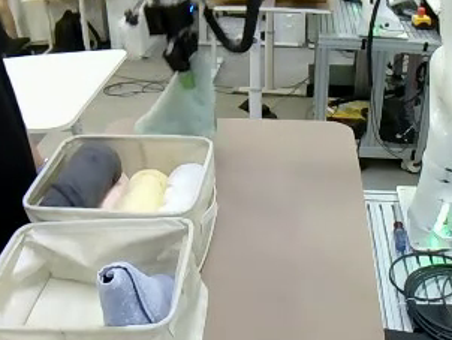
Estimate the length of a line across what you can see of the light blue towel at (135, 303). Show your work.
Physical span ≈ 6.6 cm
Edge pixels: (135, 267), (135, 324)
Span in pixels = 324 - 267 = 57 px
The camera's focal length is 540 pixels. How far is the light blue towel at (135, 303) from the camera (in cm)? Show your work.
Distance from the camera = focal length · physical span / span in pixels = 540 · 6.6 / 57 = 62.5 cm
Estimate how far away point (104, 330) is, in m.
0.591
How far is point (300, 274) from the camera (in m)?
0.865
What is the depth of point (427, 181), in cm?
112.3
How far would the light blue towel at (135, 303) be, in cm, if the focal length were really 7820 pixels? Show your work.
Distance from the camera = focal length · physical span / span in pixels = 7820 · 6.6 / 57 = 905.5 cm
